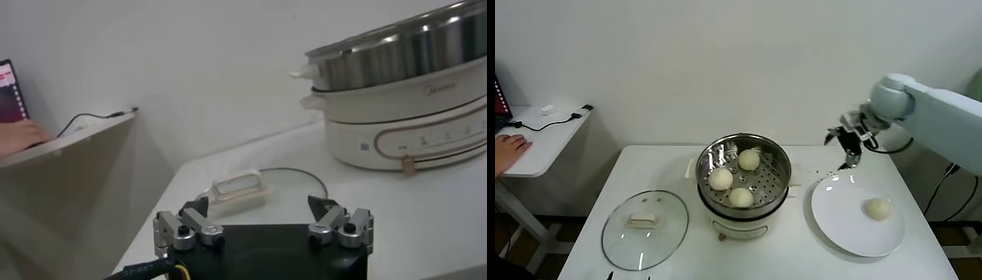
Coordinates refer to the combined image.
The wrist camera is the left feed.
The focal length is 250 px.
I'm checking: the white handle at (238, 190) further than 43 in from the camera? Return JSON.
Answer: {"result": false}
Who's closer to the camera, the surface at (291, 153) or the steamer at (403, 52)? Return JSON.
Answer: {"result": "steamer at (403, 52)"}
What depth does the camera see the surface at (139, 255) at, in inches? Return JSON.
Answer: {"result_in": 15.6}
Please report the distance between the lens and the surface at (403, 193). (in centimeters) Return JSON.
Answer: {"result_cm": 34.7}
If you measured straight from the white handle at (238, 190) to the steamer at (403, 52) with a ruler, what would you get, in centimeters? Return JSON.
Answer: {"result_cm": 32.1}
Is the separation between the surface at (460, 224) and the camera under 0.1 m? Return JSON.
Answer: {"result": false}
